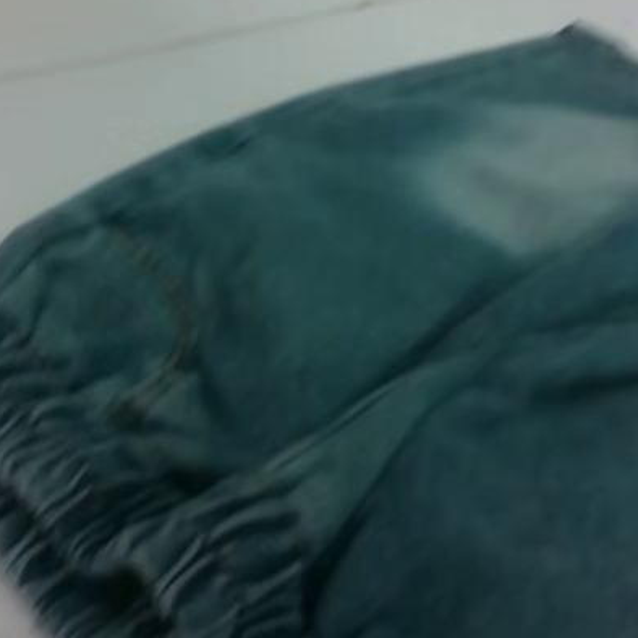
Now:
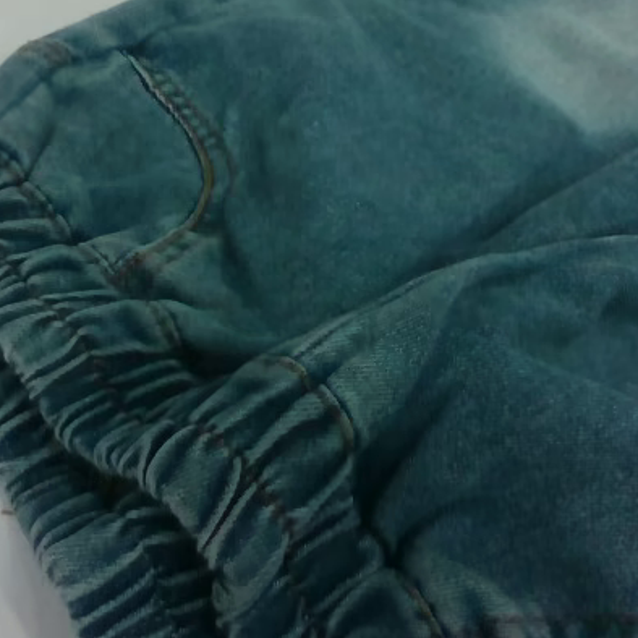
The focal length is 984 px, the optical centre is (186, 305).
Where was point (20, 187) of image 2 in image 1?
[23, 348]
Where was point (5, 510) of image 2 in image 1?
[31, 627]
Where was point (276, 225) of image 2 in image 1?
[245, 360]
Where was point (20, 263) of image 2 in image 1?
[29, 412]
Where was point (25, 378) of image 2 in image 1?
[40, 511]
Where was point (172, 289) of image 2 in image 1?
[161, 421]
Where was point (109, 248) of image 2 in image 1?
[103, 392]
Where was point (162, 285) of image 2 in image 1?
[153, 419]
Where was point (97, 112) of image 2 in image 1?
[85, 278]
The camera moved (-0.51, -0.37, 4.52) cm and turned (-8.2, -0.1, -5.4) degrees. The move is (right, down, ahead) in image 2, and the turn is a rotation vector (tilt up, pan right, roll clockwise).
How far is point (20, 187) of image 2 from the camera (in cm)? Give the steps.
Same point in image 1: (23, 348)
Lens distortion: small
With the camera's turn undone = (23, 348) rotated by (8.2, 0.1, 5.4) degrees = (27, 191)
Disparity in x = 27 - 20 = 7 px, too small to triangulate
Depth by eye ≈ 27.0 cm
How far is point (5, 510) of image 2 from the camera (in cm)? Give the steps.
Same point in image 1: (31, 627)
Lens distortion: small
With the camera's turn undone = (31, 627) rotated by (8.2, 0.1, 5.4) degrees = (16, 462)
Disparity in y = 462 - 510 = -48 px
Pixels from centre = 462 - 305 = 157 px
Depth = (focal length × move down - pixels from centre × move ahead) / disparity = (984 × (-0.37) - 157 × 4.52) / (-48) = (-364.08 - 709.64) / (-48) = -1073.72 / (-48) = 22.4 cm
